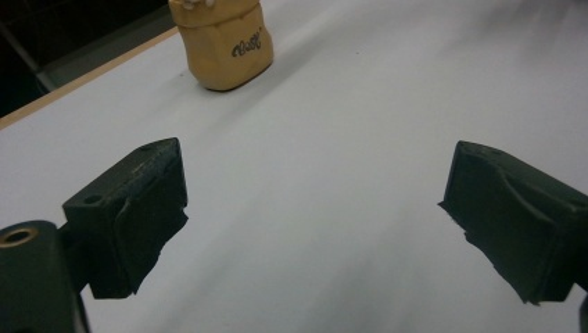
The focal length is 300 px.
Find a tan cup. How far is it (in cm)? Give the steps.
Position in the image: (225, 36)
Opposite edges: (186, 49), (264, 24)
Apparent span = sqrt((264 - 186)**2 + (49 - 24)**2) = 82 px
True span ~ 7.4 cm
Distance from the camera = focal length * true span / apparent span = 300 * 7.4 / 82 = 27.1 cm
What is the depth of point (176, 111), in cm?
27.8
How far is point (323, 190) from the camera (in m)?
0.18
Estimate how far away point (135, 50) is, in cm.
43.8
